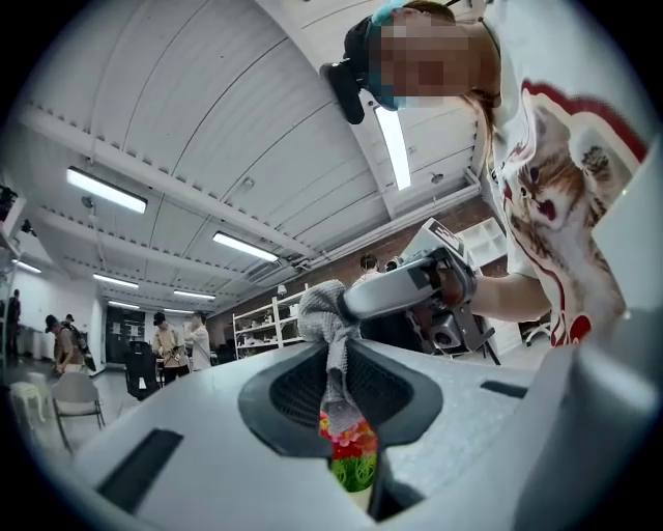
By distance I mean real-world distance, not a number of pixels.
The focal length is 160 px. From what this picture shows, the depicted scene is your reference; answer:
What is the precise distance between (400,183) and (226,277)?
4.339 meters

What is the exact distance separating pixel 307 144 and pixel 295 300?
9.734ft

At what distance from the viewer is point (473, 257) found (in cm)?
211.7

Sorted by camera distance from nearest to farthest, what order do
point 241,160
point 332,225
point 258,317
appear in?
point 241,160 < point 332,225 < point 258,317

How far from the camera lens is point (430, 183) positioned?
2.463 m

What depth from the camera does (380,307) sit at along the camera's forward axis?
0.120 meters

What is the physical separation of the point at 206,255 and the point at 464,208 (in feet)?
18.122

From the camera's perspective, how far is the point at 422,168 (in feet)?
7.026

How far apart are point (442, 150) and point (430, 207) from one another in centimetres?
104.0

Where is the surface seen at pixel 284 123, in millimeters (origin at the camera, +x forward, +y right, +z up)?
(1265, -509, 1451)

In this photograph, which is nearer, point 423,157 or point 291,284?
point 423,157

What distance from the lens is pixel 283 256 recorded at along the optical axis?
3.760m

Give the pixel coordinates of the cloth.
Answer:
(334, 389)

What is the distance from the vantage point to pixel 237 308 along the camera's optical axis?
4937mm

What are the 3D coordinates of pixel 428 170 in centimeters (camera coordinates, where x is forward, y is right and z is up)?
(218.9, 161.0, 157.9)

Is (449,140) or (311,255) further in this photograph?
(311,255)

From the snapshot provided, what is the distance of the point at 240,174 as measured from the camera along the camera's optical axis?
1651 millimetres

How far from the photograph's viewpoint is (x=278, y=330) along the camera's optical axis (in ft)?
10.535
